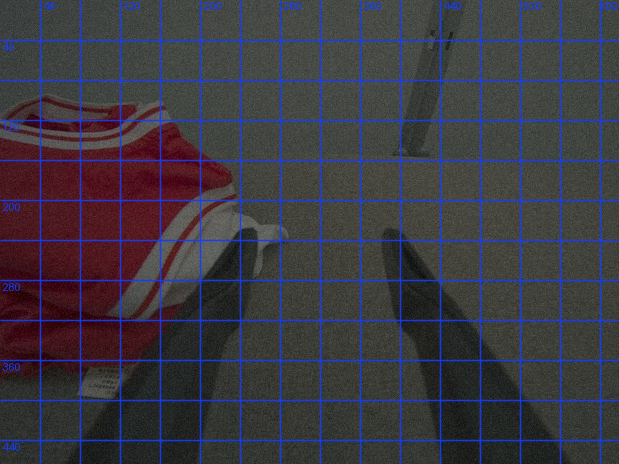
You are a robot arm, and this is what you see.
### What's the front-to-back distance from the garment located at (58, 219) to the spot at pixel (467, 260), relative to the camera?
12.4 cm.

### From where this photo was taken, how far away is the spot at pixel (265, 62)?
63.0 cm.

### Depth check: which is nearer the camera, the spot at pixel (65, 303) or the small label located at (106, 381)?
The spot at pixel (65, 303).

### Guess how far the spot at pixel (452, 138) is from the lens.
79.3 cm.

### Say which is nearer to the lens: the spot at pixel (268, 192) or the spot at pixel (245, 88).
The spot at pixel (268, 192).

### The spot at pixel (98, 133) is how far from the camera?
19.3 cm.

